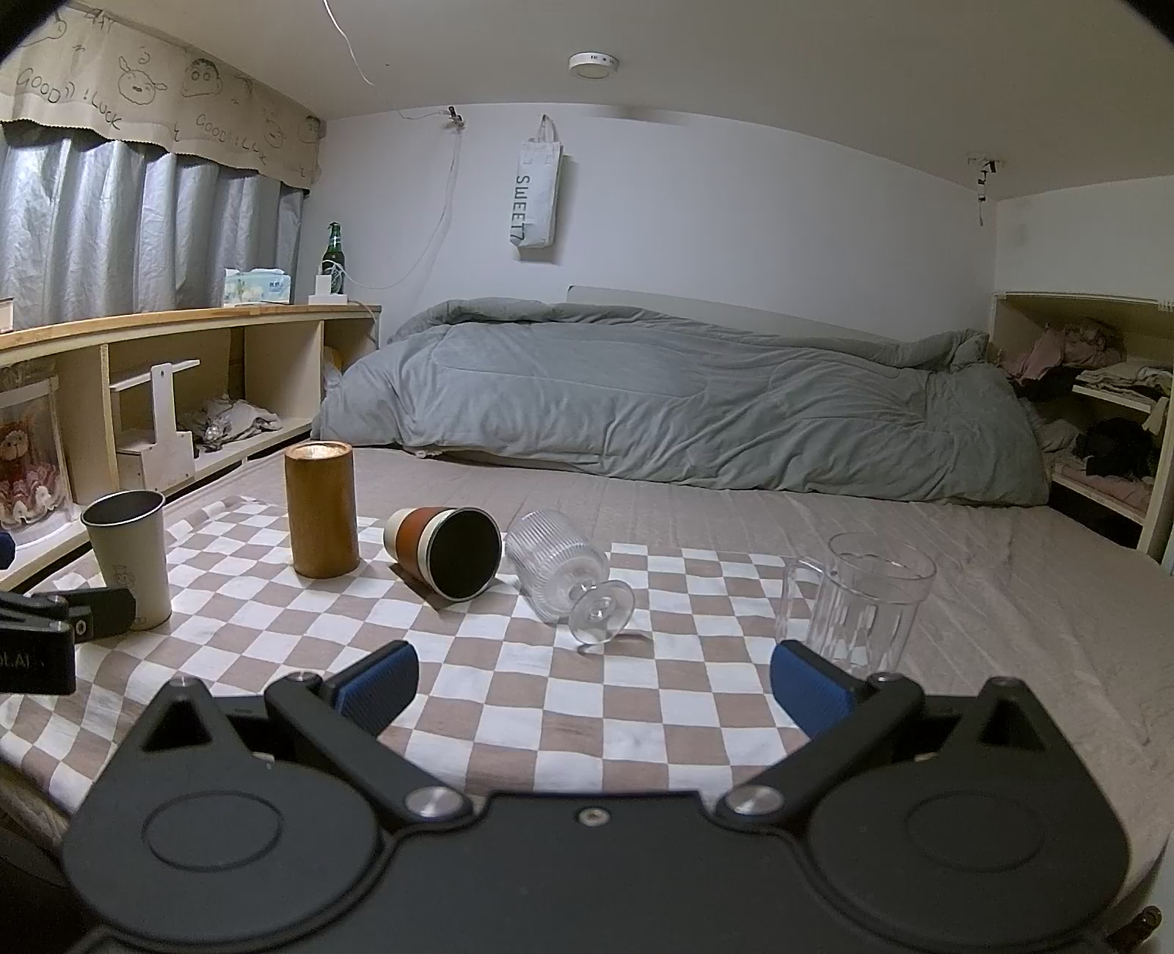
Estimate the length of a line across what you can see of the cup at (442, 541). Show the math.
Real size ≈ 7.8 cm
Opposite edges: (442, 507), (442, 596)
Size in pixels = 596 - 507 = 89 px
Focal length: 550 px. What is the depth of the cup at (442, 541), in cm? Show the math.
Depth = focal length × real size / size in pixels = 550 × 7.8 / 89 = 48.2 cm
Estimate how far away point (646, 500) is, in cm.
102.2
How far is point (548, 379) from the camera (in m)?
1.172
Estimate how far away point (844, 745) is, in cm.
6.7
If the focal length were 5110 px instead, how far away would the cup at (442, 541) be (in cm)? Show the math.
Depth = focal length × real size / size in pixels = 5110 × 7.8 / 89 = 447.8 cm
